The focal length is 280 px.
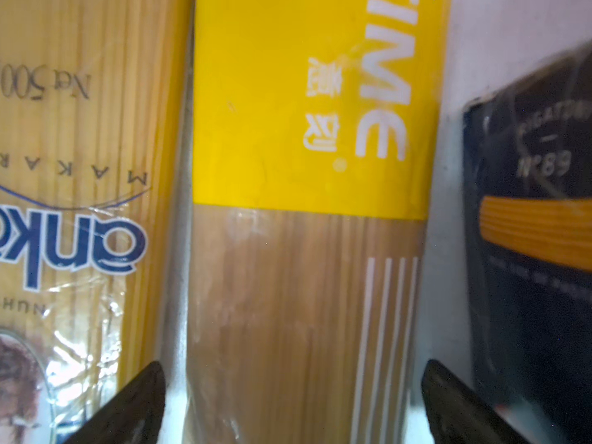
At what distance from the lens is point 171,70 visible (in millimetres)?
89

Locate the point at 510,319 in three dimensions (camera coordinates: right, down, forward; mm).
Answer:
(62, 26, 82)

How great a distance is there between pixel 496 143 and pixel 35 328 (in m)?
0.154

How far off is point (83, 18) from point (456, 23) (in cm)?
12.4

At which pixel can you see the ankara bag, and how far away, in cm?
(37, 228), 8.5 cm

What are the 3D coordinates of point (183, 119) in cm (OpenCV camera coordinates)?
(-4.0, -3.4, 9.7)

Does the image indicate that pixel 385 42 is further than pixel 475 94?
No

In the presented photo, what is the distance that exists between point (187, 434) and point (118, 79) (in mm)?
108

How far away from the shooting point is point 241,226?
80 millimetres

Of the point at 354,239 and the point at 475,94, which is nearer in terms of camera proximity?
the point at 354,239

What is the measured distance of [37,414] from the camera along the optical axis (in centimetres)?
8.9

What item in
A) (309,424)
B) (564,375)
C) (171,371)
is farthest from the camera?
(171,371)

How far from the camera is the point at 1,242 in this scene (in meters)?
0.086

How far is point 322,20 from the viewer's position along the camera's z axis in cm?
7.3

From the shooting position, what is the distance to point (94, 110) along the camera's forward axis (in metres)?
0.083

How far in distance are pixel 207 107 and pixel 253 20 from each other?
0.084ft

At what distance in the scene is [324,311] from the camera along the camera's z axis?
8.2cm

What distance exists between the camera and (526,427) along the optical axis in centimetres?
7.9
